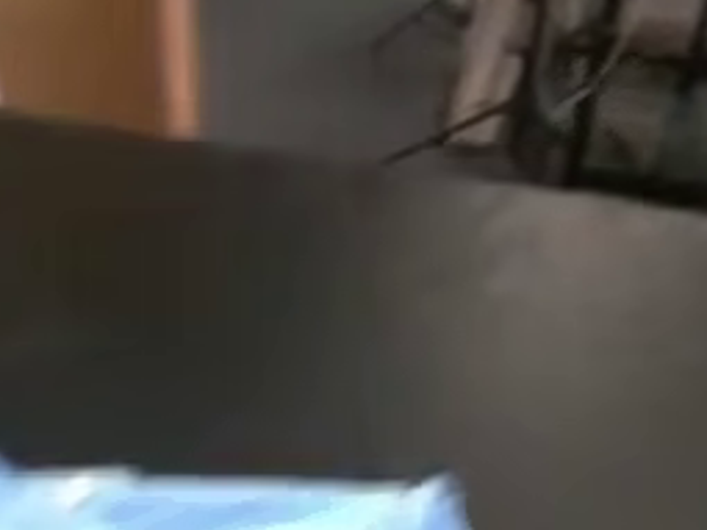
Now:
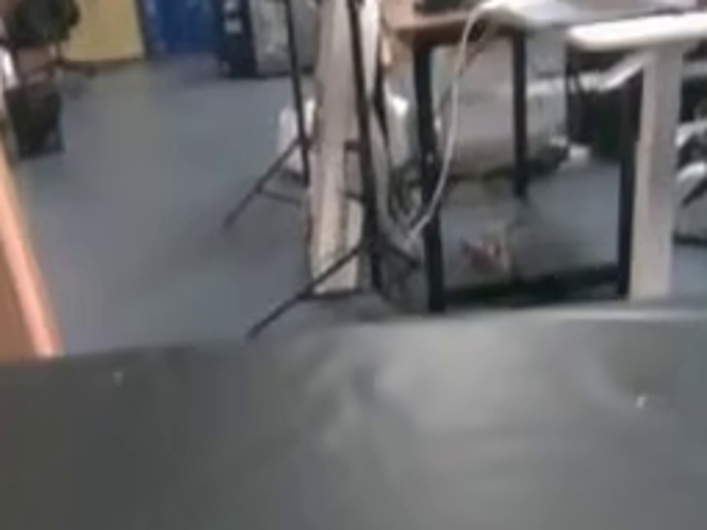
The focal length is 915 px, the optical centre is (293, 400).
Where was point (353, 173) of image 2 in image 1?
[524, 25]
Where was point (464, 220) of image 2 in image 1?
[617, 102]
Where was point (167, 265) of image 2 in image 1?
[308, 74]
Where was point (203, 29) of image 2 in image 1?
out of view
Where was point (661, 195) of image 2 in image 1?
out of view
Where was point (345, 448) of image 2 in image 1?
[502, 295]
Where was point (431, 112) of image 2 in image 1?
out of view
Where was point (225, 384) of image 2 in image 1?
[402, 211]
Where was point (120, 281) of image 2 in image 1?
[258, 79]
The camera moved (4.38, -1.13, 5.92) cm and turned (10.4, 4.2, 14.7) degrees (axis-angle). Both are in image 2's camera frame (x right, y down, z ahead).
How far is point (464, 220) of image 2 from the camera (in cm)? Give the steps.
Same point in image 1: (617, 102)
Lens distortion: small
Corrected for the turn = (617, 102) rotated by (-10.4, -4.2, -14.7) degrees = (471, 221)
Shift in x = 471 - 464 = 7 px, too small to triangulate
Estimated depth ~ 310.5 cm
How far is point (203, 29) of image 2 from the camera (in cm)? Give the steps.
Same point in image 1: out of view, so can't triangulate
Estimated depth ~ 612.4 cm
